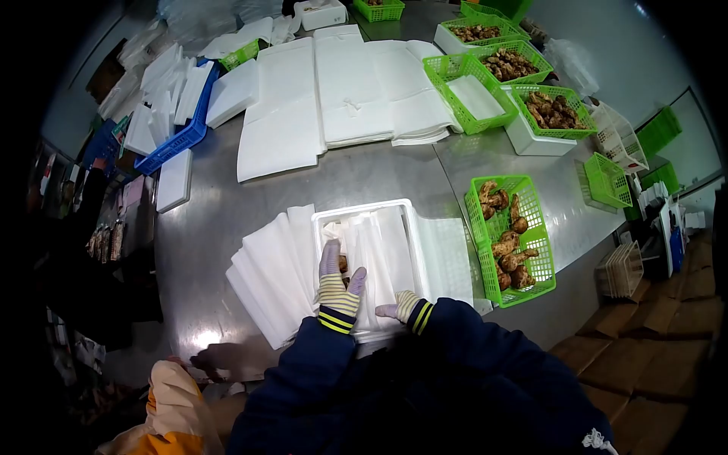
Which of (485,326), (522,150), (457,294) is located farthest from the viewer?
(522,150)

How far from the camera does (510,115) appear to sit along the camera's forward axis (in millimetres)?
626

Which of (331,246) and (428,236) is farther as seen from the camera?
(428,236)

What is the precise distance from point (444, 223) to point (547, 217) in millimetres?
407

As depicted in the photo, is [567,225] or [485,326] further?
[567,225]

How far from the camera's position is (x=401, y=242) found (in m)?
0.507

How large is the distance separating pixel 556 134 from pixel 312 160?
807 mm

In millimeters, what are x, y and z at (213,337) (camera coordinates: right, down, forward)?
(-499, 289, 534)

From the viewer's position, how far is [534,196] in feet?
1.816

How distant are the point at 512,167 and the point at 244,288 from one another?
3.066ft

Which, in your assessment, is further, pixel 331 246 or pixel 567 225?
pixel 567 225

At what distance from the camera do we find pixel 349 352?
1.143ft

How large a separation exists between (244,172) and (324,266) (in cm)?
46.8

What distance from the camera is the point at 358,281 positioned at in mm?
403

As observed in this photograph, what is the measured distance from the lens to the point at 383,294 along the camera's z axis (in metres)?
0.458

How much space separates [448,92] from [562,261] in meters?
0.704

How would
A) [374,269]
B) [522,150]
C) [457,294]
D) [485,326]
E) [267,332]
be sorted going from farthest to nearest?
1. [522,150]
2. [457,294]
3. [267,332]
4. [374,269]
5. [485,326]

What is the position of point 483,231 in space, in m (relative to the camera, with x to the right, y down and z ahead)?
(0.267, -0.029, 0.546)

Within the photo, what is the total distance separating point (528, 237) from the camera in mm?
601

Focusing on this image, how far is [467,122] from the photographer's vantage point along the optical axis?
635 millimetres

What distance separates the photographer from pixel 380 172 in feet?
2.113

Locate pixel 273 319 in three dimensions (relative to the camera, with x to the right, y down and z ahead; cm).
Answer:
(-26.0, 19.0, 51.5)

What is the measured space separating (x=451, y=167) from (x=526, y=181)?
0.801ft
